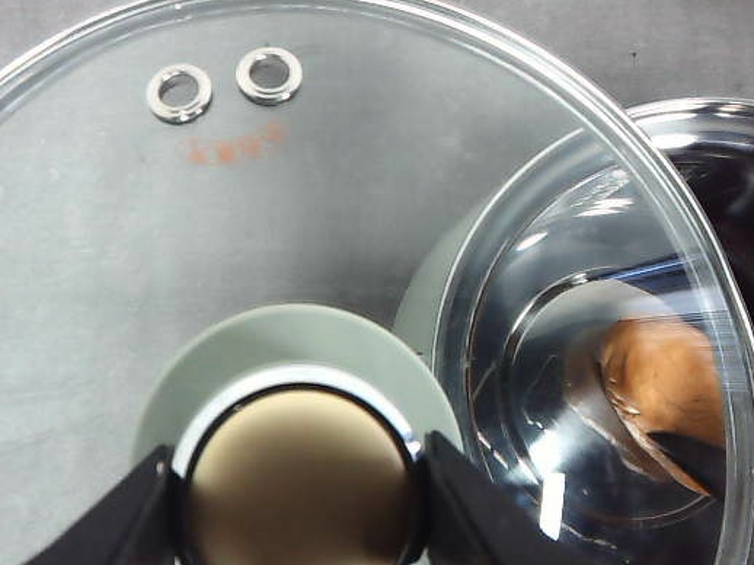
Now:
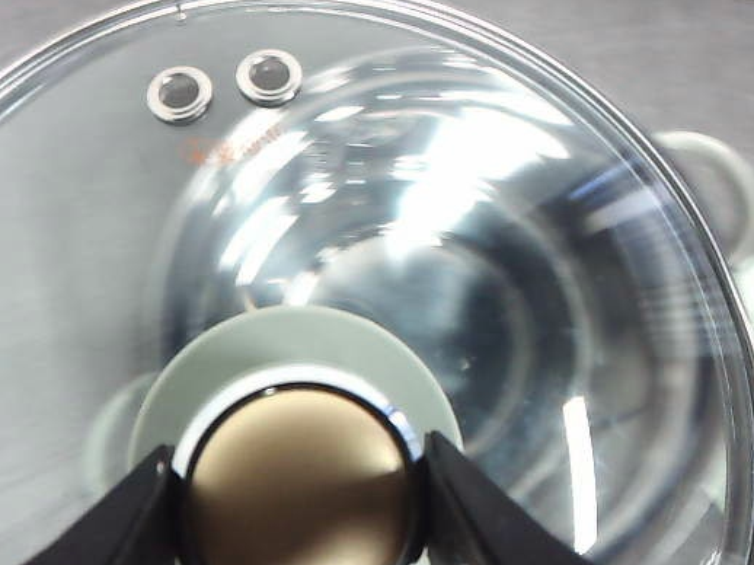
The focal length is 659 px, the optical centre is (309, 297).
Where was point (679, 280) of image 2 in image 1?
out of view
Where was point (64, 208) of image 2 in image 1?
[305, 171]
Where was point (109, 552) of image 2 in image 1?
on the gripper
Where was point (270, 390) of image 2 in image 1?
moved
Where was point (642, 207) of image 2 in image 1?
out of view
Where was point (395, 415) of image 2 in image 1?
moved
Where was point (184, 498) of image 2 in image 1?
on the gripper
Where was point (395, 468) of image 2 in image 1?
moved
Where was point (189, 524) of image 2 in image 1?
on the gripper
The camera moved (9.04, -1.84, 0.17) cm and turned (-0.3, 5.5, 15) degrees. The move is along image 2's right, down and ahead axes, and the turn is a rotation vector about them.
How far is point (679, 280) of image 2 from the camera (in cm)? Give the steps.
Same point in image 1: out of view, so can't triangulate
Depth ≈ 18.2 cm
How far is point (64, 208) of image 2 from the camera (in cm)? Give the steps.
Same point in image 1: (305, 171)
Lens distortion: small
With the camera's turn undone = (305, 171) rotated by (0.3, -5.5, -15) degrees = (209, 180)
Shift in x = 209 − 64 = 145 px
Pixels from centre = 209 − 309 = -100 px
Depth = (focal length × move right − pixels from centre × move ahead) ÷ shift = (659 × 9.04 − (-100) × 0.17) ÷ 145 = (5957.36 − (-17)) ÷ 145 = 5974.36 ÷ 145 = 41.2 cm
